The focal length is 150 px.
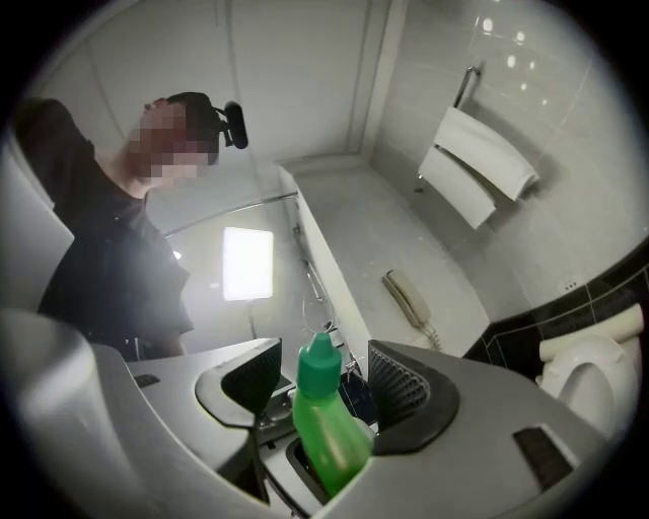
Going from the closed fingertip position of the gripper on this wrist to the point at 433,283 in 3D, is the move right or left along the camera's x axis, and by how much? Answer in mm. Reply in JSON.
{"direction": "right", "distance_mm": 457}

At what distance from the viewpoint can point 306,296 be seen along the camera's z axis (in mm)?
1055

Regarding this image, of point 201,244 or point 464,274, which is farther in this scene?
point 201,244

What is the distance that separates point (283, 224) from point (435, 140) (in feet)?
3.83

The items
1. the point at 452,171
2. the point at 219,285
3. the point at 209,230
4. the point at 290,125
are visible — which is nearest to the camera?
the point at 452,171

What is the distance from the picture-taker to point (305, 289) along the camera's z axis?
1.08 meters

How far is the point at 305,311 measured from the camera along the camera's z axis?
1.00 m

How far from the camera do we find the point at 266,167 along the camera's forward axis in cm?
82.0

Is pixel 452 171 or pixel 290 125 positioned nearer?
pixel 452 171

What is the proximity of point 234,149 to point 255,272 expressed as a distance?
0.69 m

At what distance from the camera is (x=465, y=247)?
557 millimetres

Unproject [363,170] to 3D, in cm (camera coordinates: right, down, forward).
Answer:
(25.6, -62.3, 95.3)

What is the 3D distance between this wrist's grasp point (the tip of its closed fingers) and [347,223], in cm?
63.3

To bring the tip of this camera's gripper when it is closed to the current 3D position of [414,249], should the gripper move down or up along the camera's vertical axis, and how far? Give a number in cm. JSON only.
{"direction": "up", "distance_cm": 10.4}

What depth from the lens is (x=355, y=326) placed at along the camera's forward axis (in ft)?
1.91

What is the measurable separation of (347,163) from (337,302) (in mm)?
915

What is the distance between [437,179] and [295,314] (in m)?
1.08

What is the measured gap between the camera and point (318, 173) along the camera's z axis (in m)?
0.89

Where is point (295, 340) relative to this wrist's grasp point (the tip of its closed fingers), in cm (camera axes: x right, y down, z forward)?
(-19.0, 45.4, 80.1)

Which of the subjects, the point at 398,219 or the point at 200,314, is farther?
the point at 200,314

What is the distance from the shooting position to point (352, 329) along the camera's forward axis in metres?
0.64

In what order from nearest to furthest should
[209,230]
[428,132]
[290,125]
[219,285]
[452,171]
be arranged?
1. [452,171]
2. [428,132]
3. [290,125]
4. [209,230]
5. [219,285]

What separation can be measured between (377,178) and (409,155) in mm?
267

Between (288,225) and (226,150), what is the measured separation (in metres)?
0.74

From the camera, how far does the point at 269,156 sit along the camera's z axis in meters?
0.77

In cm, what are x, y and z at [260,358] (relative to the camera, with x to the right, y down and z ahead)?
(-3.4, 5.0, 6.8)

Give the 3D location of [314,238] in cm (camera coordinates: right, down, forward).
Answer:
(-6.0, -11.6, 79.2)
